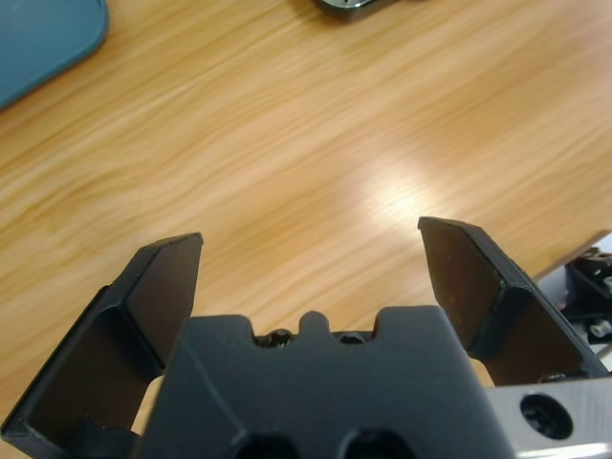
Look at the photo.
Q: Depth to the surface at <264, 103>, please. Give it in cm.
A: 23.5
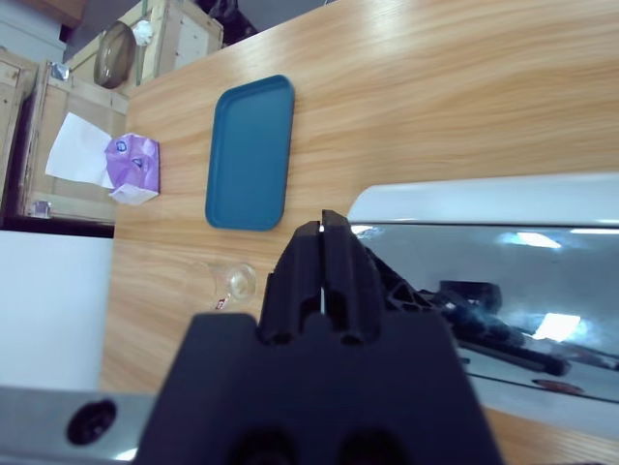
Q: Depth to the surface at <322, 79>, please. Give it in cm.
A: 39.7
